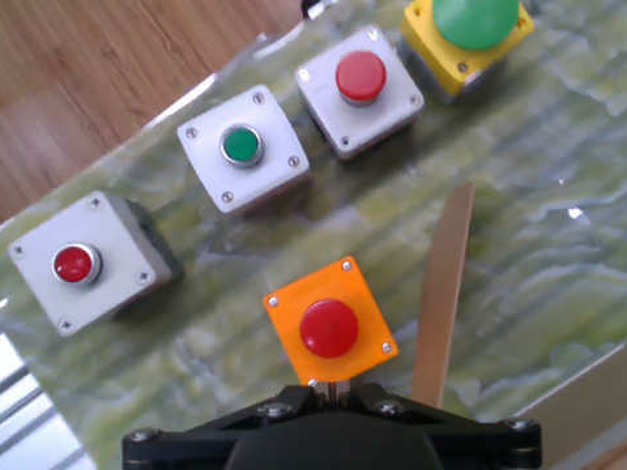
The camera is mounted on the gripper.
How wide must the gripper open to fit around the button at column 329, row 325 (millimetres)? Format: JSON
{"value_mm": 39}
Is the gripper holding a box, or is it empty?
empty
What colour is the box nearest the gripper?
orange
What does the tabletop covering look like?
glossy green marble pattern
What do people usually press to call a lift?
a call button
